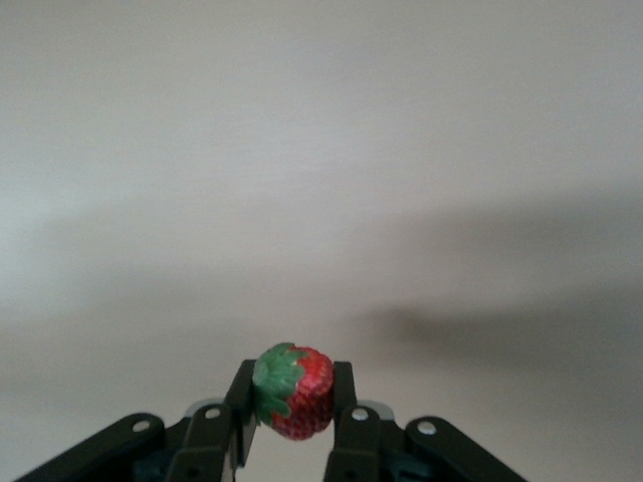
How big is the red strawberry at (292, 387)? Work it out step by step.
Real span ≈ 3.3 cm
Opposite edges: (292, 343), (292, 439)
Apparent span = 439 - 343 = 96 px
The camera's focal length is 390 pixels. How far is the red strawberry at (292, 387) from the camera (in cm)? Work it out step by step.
Distance from the camera = focal length · real span / apparent span = 390 · 3.3 / 96 = 13.4 cm
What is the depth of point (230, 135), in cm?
25.4
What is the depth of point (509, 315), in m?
0.23
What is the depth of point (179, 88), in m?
0.26
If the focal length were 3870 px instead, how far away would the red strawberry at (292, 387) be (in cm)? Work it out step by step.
Distance from the camera = focal length · real span / apparent span = 3870 · 3.3 / 96 = 133.0 cm
